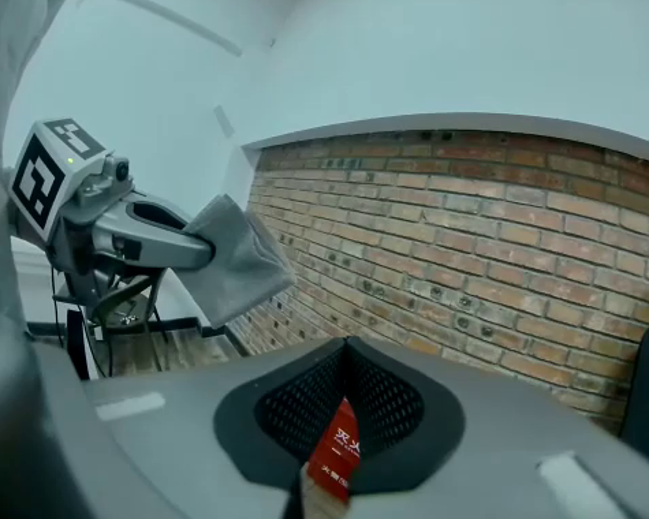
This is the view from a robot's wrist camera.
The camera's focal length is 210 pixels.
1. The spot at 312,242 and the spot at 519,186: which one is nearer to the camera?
spot at 519,186
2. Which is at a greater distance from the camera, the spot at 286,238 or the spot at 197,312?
spot at 197,312
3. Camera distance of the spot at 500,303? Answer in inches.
18.3
